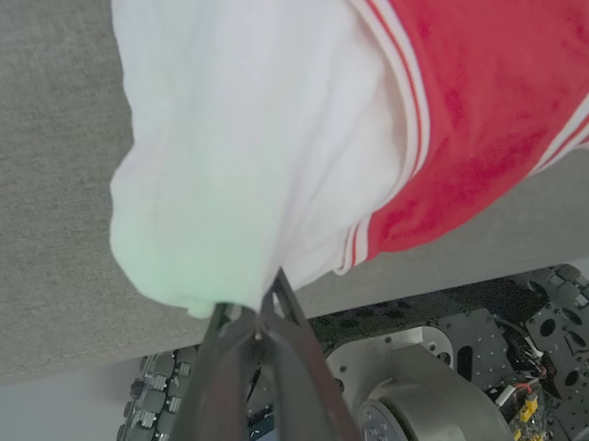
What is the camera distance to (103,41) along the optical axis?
13.8 centimetres

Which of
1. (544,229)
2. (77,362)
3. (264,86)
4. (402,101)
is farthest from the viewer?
(544,229)

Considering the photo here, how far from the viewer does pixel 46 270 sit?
0.16 metres

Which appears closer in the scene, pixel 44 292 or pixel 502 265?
pixel 44 292

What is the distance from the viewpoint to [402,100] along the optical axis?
0.15 metres

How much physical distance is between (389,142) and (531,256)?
5.90 inches

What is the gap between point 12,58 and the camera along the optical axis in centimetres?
13.2

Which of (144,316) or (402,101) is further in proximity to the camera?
(144,316)

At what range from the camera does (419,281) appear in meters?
0.22

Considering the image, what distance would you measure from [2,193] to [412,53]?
0.18 meters

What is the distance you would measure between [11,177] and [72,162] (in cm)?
2.6

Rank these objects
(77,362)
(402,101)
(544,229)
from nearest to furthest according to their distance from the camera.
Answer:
(402,101) < (77,362) < (544,229)

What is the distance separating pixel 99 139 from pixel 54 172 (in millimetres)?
24

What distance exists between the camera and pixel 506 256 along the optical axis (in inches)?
9.14

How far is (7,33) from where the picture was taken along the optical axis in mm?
129

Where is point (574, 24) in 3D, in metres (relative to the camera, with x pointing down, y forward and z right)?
(-0.089, 0.173, 0.126)

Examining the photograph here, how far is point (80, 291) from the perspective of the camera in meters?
0.17

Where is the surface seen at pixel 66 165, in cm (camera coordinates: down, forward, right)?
(-2.3, 14.9, -9.6)

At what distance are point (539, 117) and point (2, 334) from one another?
0.886ft

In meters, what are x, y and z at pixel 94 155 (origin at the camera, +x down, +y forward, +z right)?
(-0.027, 0.150, -0.085)

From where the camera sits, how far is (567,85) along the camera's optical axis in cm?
17.6

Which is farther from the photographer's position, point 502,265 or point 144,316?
point 502,265

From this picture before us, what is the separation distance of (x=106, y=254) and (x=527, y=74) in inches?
8.05
